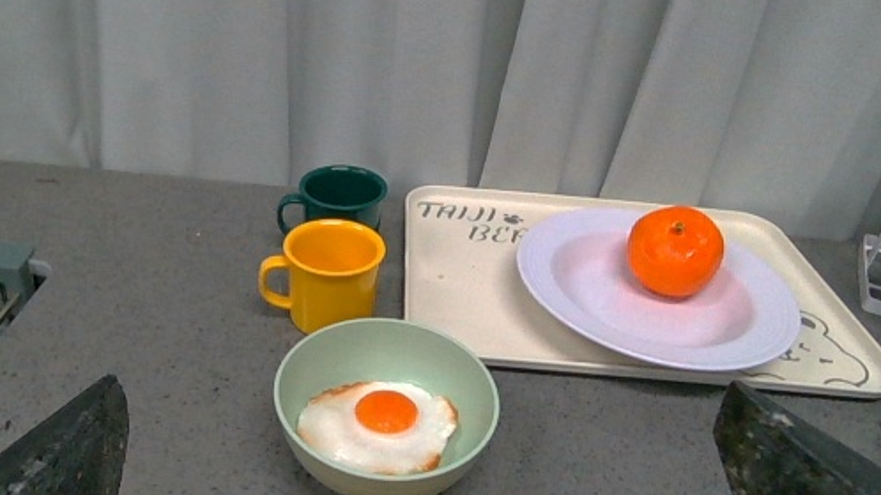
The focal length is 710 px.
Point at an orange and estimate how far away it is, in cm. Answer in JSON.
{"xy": [676, 246], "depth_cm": 57.4}
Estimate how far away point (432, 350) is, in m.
0.473
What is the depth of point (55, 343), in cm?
53.2
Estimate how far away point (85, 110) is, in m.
0.752
